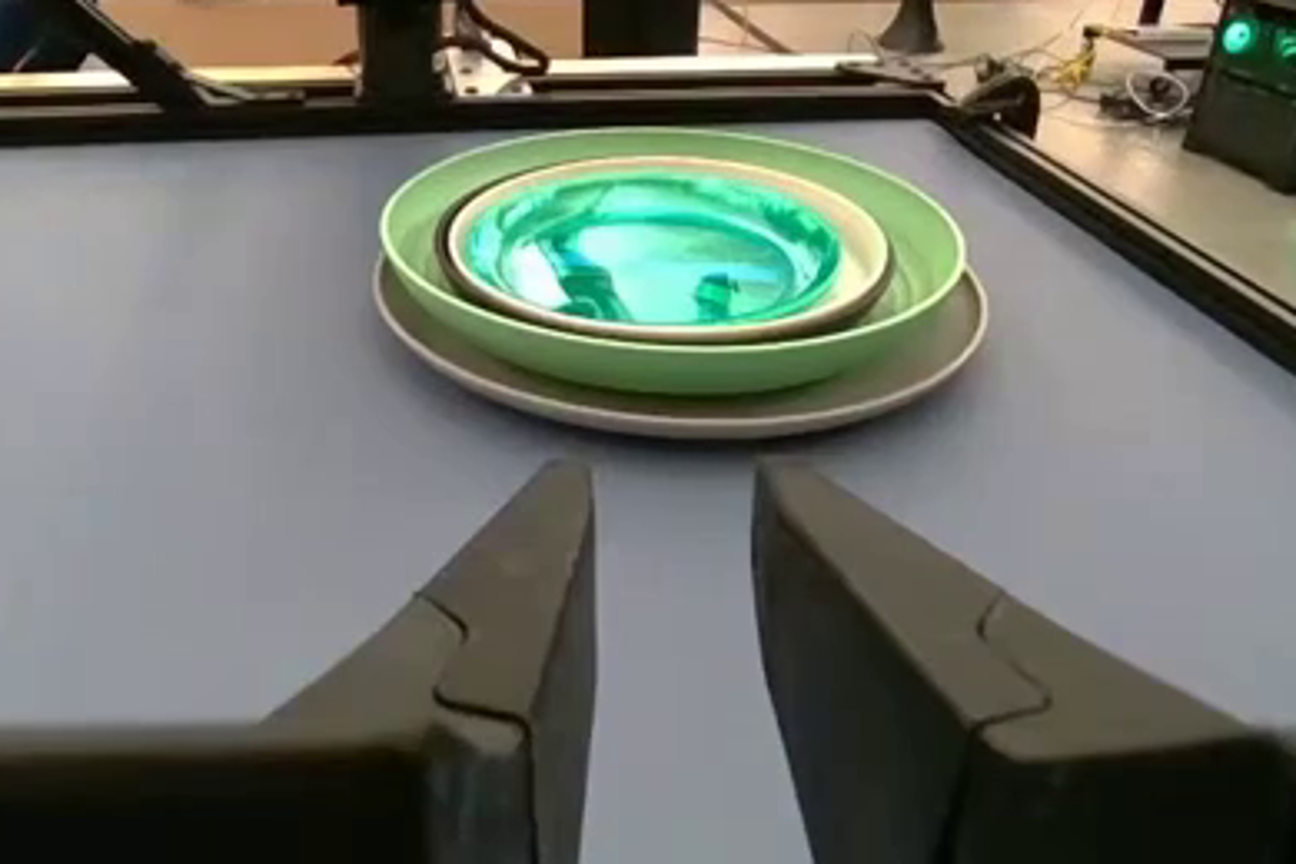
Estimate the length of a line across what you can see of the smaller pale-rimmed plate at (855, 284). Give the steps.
True size ≈ 18.2 cm
Edge pixels: (443, 250), (892, 250)
Size in pixels = 892 - 443 = 449 px
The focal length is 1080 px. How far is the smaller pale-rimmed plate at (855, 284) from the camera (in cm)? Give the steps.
Distance = focal length × true size / size in pixels = 1080 × 18.2 / 449 = 43.8 cm
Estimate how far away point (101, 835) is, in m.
0.035
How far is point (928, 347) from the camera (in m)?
0.410
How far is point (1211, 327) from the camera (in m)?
0.476
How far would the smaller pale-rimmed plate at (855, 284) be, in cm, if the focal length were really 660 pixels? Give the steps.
Distance = focal length × true size / size in pixels = 660 × 18.2 / 449 = 26.8 cm
